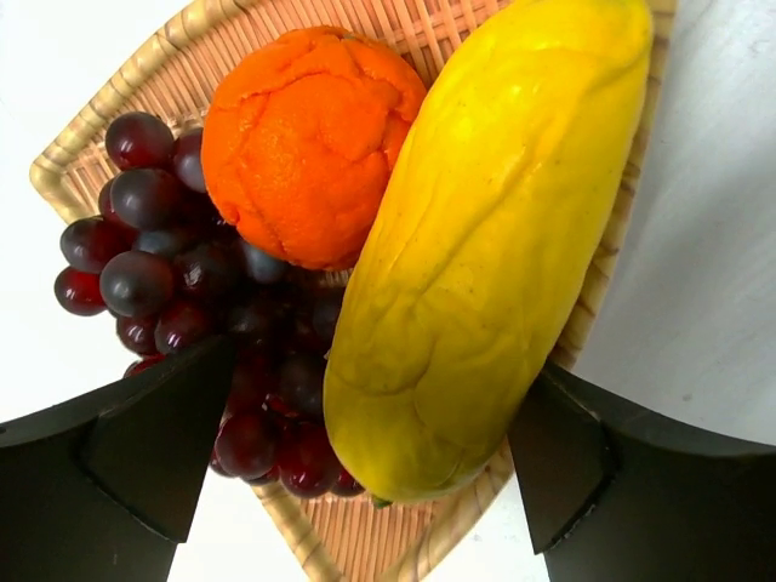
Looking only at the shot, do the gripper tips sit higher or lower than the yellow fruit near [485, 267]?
Lower.

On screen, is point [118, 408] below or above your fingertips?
Below.

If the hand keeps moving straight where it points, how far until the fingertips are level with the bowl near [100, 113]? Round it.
Approx. 0.09 meters.

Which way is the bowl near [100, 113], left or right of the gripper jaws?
Left.

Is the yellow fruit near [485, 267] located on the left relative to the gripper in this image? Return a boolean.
False

